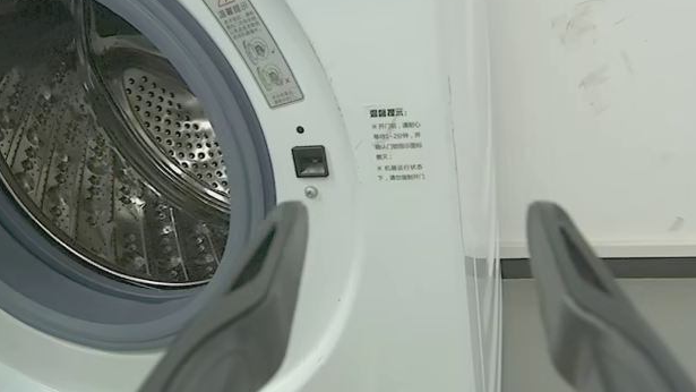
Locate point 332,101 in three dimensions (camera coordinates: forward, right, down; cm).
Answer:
(35.0, -1.0, -6.0)

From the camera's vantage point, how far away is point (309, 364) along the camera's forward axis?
1.432ft

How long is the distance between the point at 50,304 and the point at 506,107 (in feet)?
2.292

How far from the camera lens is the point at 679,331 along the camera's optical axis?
0.818 meters

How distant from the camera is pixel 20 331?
53.1cm

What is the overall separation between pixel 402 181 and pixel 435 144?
32 mm

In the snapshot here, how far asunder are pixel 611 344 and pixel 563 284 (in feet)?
0.043

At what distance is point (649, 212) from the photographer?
903 millimetres

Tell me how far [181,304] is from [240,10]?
0.265 meters

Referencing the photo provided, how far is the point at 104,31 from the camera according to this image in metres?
0.782

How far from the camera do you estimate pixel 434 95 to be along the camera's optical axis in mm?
315

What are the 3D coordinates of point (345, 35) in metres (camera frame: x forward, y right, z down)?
(0.314, -0.001, -0.091)

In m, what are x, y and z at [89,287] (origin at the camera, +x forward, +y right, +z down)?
(0.569, -0.250, 0.088)

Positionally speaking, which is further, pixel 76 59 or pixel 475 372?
pixel 76 59

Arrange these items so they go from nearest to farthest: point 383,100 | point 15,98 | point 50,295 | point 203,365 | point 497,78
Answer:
point 203,365, point 383,100, point 50,295, point 15,98, point 497,78

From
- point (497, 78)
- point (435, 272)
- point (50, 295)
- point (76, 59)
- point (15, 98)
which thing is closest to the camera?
point (435, 272)

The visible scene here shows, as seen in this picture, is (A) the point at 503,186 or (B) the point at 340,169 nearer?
(B) the point at 340,169

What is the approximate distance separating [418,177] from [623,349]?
0.266m

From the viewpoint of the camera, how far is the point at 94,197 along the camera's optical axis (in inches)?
31.48

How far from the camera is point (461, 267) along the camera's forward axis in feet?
1.175

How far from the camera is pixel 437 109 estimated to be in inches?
12.51

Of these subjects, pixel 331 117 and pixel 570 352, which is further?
pixel 331 117

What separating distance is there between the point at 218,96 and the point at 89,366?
30.7cm
